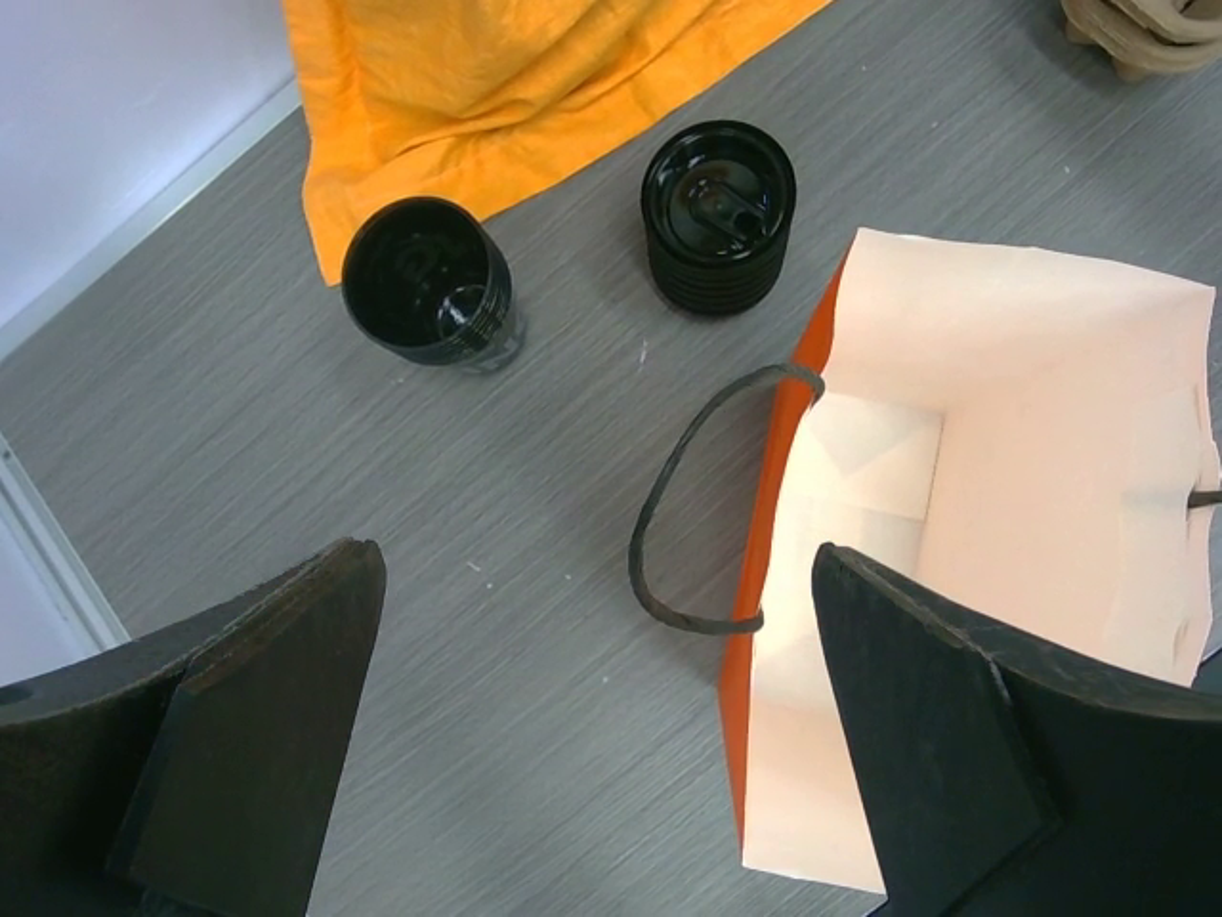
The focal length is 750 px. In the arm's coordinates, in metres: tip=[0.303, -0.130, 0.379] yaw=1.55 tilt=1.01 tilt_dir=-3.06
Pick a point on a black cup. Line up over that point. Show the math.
Black cup: pixel (426, 276)
Where the gripper would land: (681, 558)
Gap right in the image ≈ -0.159 m
Gap up in the image ≈ 0.180 m
Image right, in the arm's axes = (cos(yaw), sin(yaw)) = (cos(1.55), sin(1.55)) = (0.021, 1.000)
Image up, in the arm's axes = (-sin(yaw), cos(yaw)) = (-1.000, 0.021)
Move = gap right * image right + gap up * image up = -0.159 * (0.021, 1.000) + 0.180 * (-1.000, 0.021) = (-0.183, -0.155) m
Goal = tip + move = (0.303, -0.130) + (-0.183, -0.155) = (0.120, -0.285) m
Distance to move = sqrt((-0.183)^2 + (-0.155)^2) = 0.240 m
Lined up to begin with (within 0.02 m)? 0.240 >= 0.02, so no
